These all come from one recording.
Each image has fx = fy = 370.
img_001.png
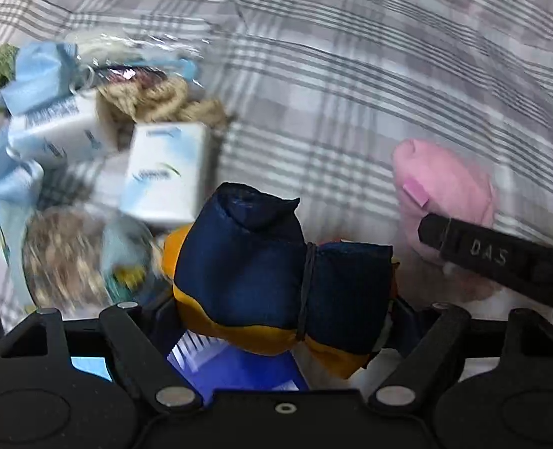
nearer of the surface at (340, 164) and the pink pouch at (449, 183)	pink pouch at (449, 183)
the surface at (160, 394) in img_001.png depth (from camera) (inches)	2.5
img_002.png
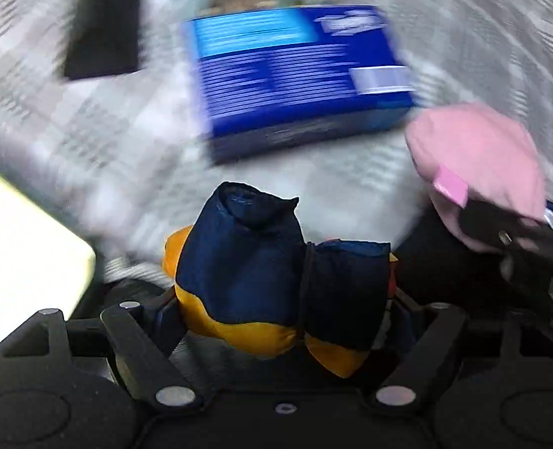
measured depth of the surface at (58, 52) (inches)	10.3
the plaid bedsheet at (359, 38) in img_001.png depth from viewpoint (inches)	12.8
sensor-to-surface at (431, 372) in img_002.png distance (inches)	2.7
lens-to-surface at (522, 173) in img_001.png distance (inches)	11.8
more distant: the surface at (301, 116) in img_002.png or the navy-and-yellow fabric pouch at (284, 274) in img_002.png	surface at (301, 116) in img_002.png
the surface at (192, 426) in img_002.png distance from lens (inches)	2.2
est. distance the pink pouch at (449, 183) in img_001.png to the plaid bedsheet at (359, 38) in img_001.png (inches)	8.2
